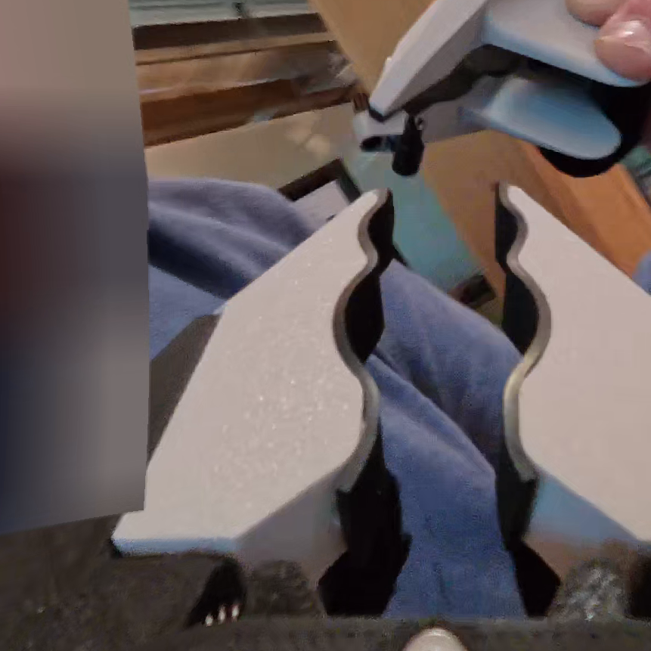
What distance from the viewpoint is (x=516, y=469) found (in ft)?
0.234

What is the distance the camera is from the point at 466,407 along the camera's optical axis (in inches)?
13.90

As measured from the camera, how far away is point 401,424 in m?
0.311

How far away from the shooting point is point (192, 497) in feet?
0.242

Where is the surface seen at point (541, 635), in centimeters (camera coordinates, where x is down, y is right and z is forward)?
(2.6, 1.9, 5.3)

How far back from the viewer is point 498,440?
13.86 inches

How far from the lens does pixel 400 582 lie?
0.899 ft

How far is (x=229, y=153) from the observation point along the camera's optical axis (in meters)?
3.462

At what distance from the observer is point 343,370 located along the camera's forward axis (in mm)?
85

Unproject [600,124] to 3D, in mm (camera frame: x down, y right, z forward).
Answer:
(-63, 87, 172)

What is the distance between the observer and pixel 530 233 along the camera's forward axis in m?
0.106
